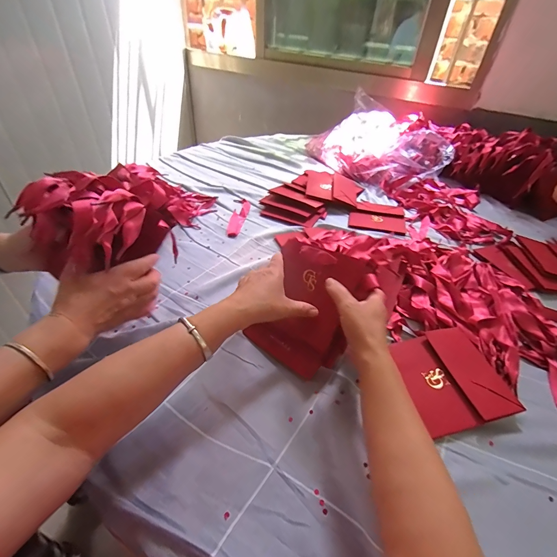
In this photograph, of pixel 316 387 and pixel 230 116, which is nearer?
pixel 316 387

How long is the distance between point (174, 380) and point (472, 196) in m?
0.980

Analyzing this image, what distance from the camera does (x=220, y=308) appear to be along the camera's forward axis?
0.364 meters

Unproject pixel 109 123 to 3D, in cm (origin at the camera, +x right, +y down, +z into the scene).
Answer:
(-91.6, -83.7, 166.8)

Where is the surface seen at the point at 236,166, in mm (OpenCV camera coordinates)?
(-143, -384, 1051)

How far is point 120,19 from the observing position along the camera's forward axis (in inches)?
56.84

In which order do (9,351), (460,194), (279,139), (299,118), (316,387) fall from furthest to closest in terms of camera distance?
(299,118)
(279,139)
(460,194)
(316,387)
(9,351)

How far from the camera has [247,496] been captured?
1.112ft

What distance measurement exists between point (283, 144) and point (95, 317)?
3.555 feet

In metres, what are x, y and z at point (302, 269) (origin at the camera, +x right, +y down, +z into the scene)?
(0.037, -0.014, 0.475)

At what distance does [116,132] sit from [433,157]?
1.567 m

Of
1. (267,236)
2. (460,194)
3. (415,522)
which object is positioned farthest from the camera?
(460,194)

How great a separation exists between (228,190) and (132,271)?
54.2 cm

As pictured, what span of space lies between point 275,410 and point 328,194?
0.617 meters

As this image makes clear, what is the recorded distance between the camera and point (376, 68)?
4.189 feet

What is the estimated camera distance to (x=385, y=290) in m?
0.563

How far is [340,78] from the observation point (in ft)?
4.707

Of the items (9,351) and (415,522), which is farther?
(9,351)

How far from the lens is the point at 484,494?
34.9 cm

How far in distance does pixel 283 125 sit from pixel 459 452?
1616mm

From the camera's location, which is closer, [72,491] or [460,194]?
[72,491]

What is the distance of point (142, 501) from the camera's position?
1.050 feet

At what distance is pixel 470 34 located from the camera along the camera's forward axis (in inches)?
62.29
